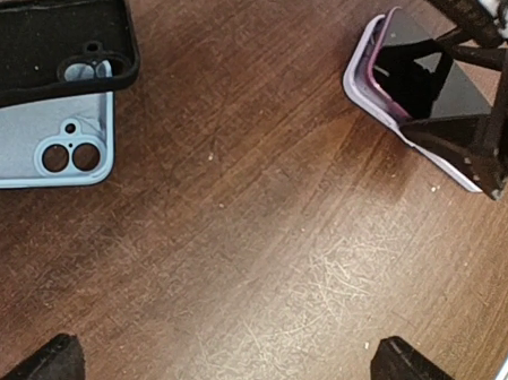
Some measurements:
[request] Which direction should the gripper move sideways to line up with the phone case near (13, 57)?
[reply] Left.
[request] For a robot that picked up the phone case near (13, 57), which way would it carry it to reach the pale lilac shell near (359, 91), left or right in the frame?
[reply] Right.
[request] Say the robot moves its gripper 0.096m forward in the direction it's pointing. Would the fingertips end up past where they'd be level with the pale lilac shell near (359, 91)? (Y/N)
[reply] N.
